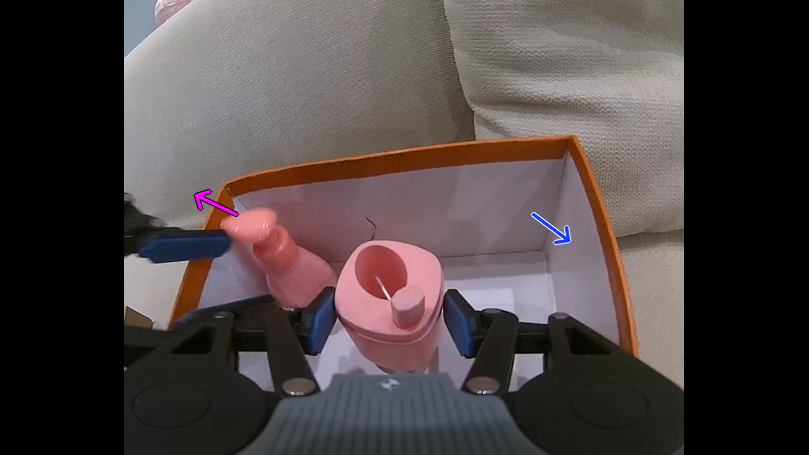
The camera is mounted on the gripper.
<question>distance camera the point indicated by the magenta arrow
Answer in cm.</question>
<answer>approx. 35.0 centimeters</answer>
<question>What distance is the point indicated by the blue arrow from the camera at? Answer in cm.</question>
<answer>approx. 16.6 centimeters</answer>
